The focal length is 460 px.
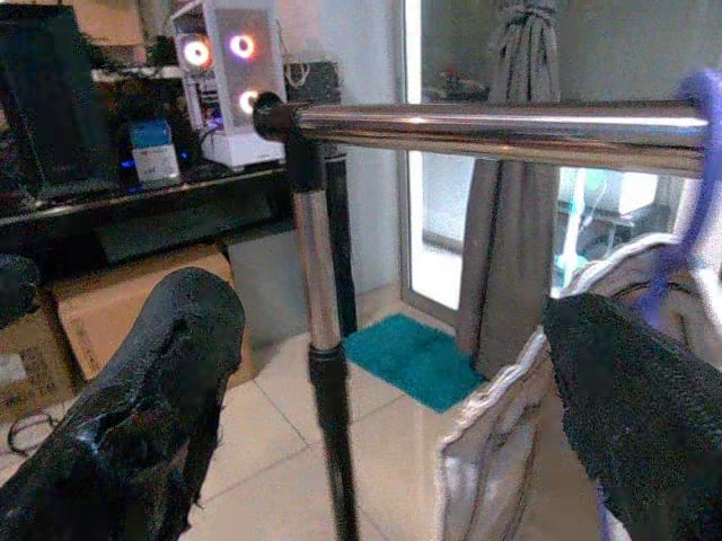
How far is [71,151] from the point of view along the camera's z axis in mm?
1024

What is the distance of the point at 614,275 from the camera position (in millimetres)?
196

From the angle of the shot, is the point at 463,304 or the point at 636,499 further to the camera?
the point at 463,304

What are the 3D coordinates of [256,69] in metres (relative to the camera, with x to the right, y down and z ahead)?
(-0.266, -0.504, 1.164)

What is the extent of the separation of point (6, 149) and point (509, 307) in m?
1.228

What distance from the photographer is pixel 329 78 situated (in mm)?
1289

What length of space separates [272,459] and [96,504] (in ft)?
3.853

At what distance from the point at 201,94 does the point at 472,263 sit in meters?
0.873

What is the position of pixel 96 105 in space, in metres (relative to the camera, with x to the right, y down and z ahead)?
(-0.600, -0.365, 1.030)

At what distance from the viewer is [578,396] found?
3.39 inches

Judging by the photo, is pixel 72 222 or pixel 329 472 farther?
pixel 72 222

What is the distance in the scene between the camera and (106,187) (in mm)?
1087

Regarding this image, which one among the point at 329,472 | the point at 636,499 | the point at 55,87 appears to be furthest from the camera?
the point at 55,87

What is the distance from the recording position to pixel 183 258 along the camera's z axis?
130.1 cm

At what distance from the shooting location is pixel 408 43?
4.727 ft

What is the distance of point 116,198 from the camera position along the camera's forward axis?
1.082 meters

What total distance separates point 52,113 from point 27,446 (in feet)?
2.842
